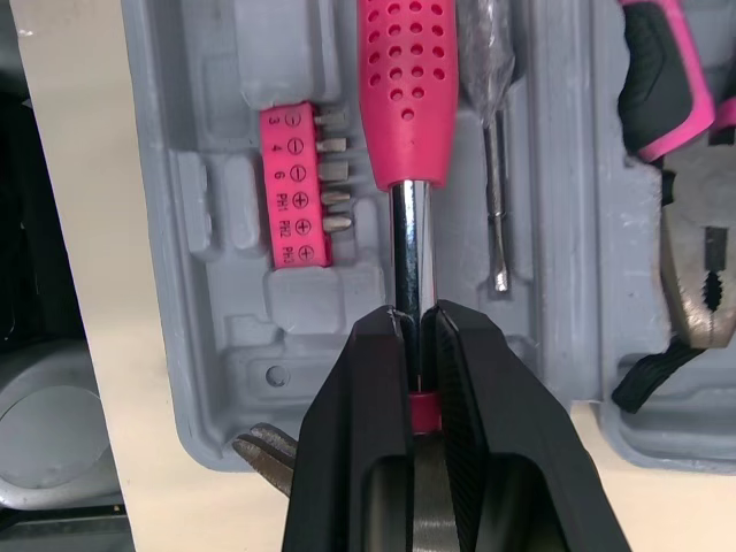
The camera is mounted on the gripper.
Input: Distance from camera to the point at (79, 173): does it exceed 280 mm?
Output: no
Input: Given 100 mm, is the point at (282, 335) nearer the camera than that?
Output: no
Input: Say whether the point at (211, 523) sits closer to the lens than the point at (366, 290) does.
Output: no
